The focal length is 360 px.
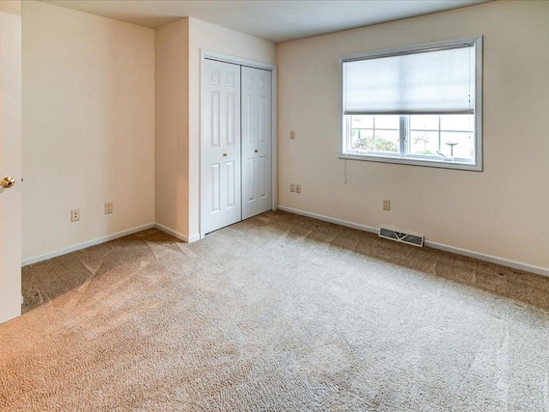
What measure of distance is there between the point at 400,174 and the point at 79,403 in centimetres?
343

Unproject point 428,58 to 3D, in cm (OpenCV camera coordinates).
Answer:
(153, -146, 356)

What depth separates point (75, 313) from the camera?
2.48m

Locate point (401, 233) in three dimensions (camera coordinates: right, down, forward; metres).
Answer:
(1.41, 0.31, 3.98)

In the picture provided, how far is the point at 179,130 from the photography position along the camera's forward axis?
391 centimetres

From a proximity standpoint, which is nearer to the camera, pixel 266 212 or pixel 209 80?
pixel 209 80

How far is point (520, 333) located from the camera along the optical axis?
2.22 meters

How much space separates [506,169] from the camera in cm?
319

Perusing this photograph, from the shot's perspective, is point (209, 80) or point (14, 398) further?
point (209, 80)

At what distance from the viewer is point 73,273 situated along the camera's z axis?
123 inches

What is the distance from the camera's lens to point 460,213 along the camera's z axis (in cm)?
353

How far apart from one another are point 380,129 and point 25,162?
3.57m

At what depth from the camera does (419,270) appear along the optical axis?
3.20m

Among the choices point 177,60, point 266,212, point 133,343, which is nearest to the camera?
point 133,343

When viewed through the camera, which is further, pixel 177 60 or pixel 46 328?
pixel 177 60

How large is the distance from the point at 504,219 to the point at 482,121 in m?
0.91

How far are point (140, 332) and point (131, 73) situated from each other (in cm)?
287

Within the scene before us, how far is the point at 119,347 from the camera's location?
6.85ft

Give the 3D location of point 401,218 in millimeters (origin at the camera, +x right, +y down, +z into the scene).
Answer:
(1407, 138, 3975)

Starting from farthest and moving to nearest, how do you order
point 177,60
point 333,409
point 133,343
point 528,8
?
point 177,60 > point 528,8 > point 133,343 > point 333,409

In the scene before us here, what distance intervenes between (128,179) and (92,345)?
2330 millimetres

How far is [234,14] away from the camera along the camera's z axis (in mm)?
3578

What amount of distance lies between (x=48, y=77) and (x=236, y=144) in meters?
2.02
